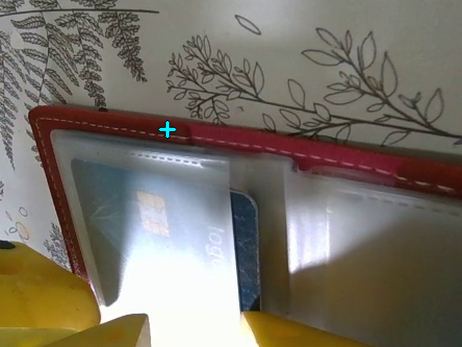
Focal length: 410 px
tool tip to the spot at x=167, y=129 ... 4.7 cm.
